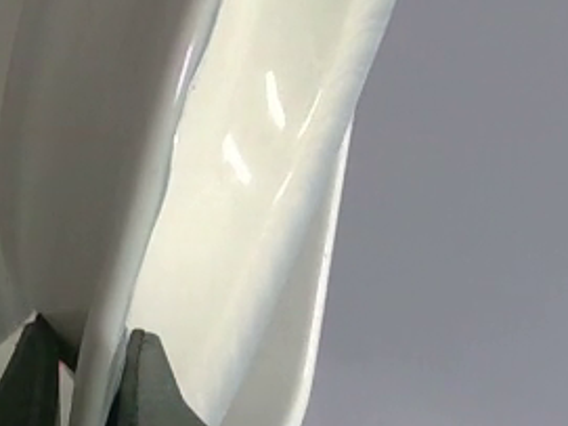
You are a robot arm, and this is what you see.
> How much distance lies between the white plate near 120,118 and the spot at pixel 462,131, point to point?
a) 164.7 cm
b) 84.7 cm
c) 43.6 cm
c
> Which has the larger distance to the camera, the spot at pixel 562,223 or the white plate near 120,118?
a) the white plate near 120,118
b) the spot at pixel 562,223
b
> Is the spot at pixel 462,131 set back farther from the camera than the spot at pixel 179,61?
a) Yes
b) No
a
